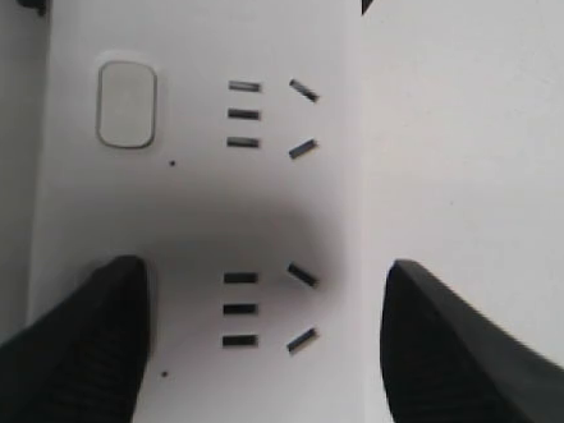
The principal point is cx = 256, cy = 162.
> In the camera's frame, with x right, y down, z forward, what is the (x, y, z) position of the switch in cm?
(-2.7, -1.6, 12.9)
> the fingertips are the origin. camera axes are x right, y down, z forward. where is the power strip, in cm?
(-1.4, -3.8, 1.3)
